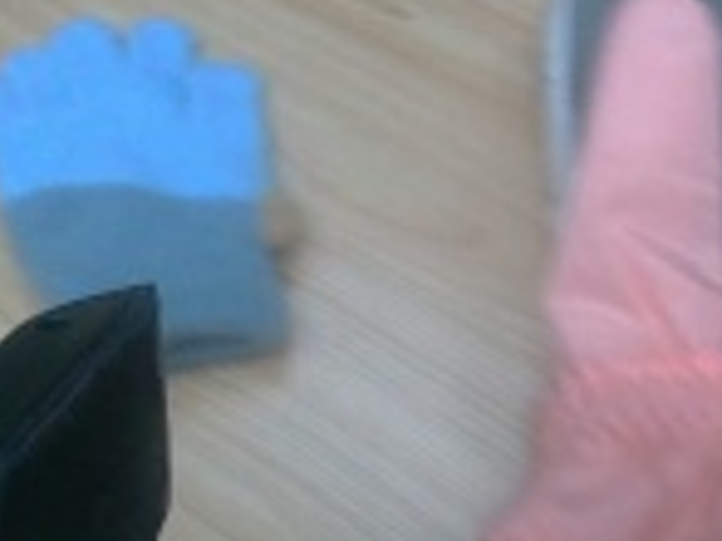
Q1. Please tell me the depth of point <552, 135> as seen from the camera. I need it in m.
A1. ~0.282 meters

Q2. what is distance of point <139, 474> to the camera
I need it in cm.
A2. ~8.9 centimeters

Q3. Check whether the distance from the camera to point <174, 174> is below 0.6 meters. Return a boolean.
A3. True

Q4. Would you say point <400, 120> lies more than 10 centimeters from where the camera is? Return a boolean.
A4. True

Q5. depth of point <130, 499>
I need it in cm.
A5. ~8.7 centimeters

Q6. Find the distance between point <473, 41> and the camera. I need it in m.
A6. ~0.337 meters

